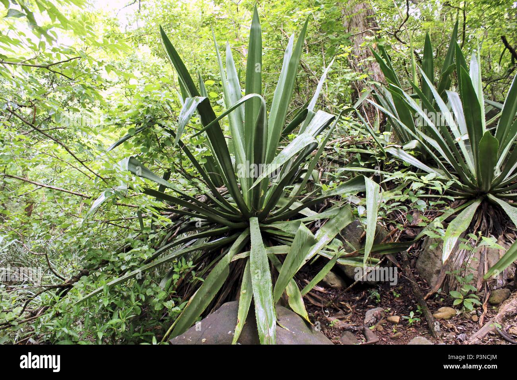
**Measure longest side of the rosette of leaves located at (253, 195). (in m)**
1.91m

**Estimate the distance from the camera to the rock located at (248, 335). (in m)**
1.63m

**Before I go further, how long is the rock located at (248, 335) in m?**
0.73m

